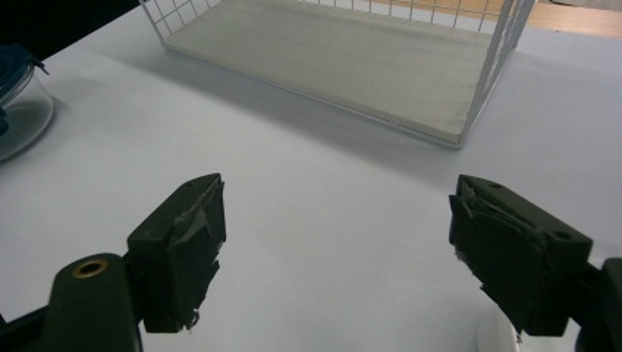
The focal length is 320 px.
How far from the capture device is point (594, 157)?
0.789 ft

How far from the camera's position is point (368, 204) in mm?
244

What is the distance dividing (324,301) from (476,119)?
7.72 inches

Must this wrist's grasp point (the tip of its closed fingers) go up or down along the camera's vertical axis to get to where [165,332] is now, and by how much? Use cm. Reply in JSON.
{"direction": "down", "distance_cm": 2.8}

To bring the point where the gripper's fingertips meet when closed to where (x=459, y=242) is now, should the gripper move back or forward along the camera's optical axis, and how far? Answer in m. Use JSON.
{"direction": "back", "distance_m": 0.023}

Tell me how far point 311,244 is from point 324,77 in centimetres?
17.7

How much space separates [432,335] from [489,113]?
19.7 cm

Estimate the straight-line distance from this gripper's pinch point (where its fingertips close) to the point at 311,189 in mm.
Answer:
147

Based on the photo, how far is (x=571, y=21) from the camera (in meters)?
0.35

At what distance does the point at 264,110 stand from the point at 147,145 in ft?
0.40

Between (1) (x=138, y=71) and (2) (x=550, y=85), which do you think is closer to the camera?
(2) (x=550, y=85)

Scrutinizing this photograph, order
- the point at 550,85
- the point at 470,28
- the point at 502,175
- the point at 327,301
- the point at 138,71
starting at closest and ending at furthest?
the point at 327,301 < the point at 502,175 < the point at 550,85 < the point at 470,28 < the point at 138,71

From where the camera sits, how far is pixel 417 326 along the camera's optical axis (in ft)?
0.62

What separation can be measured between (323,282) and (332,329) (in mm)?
30

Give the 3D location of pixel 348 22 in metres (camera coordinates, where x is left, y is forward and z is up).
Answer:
(-0.045, 0.378, 0.182)

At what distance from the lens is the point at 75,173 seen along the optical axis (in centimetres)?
30.8

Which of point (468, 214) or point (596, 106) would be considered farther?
point (596, 106)

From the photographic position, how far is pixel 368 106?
289 millimetres

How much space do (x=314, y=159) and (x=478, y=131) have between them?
0.467 ft

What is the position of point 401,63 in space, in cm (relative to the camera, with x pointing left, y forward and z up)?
(-9.1, 31.8, 11.2)

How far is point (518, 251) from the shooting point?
0.227ft

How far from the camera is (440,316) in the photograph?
191mm

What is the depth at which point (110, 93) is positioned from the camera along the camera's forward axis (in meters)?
0.38

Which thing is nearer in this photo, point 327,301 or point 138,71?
point 327,301

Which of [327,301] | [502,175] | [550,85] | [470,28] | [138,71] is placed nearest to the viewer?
[327,301]

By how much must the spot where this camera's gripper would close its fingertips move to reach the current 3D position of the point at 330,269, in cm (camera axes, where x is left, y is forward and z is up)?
(-0.5, 10.5, -5.7)

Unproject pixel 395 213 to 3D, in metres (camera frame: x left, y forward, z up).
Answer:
(-0.063, 0.236, -0.028)
